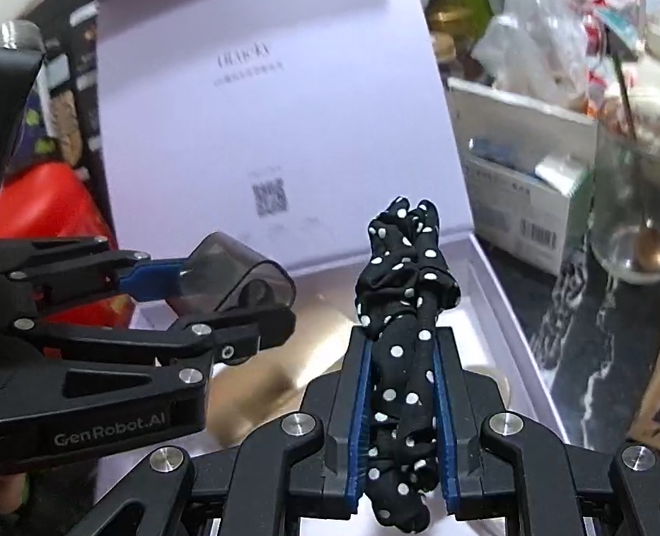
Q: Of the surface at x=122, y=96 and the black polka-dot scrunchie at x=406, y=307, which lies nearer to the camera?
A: black polka-dot scrunchie at x=406, y=307
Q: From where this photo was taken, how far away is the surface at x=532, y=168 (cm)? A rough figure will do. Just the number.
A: 24
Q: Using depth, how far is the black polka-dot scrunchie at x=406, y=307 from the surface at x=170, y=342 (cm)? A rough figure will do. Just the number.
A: 7
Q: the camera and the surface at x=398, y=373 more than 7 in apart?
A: No
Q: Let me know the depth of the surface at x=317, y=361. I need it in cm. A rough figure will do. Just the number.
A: 23
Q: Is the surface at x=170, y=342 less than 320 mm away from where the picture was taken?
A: Yes
